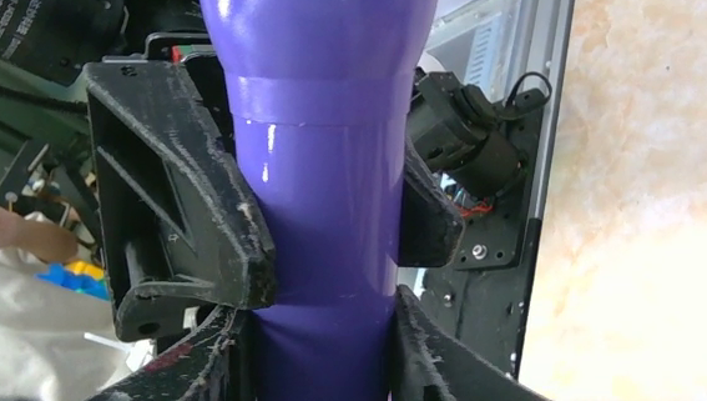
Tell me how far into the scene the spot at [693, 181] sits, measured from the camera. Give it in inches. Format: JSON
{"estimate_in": 15.6}
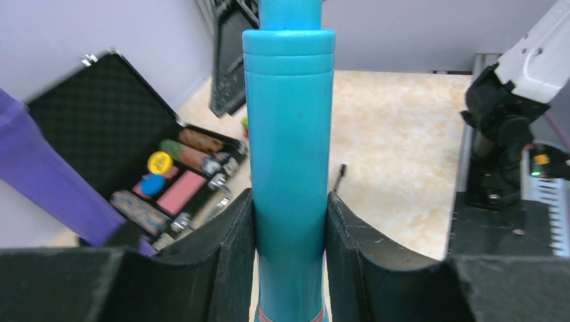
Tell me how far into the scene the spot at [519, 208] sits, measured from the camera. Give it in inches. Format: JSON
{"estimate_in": 15.7}
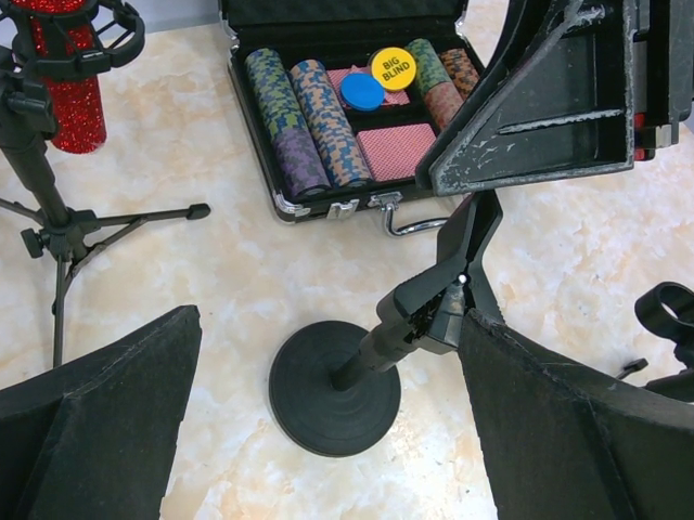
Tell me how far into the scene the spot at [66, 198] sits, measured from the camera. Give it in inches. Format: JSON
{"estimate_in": 15.9}
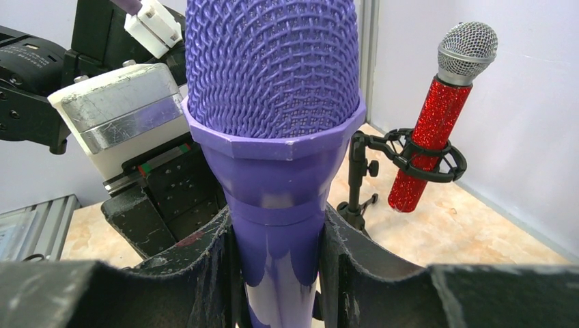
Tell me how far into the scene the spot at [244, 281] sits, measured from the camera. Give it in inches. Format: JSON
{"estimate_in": 4.9}
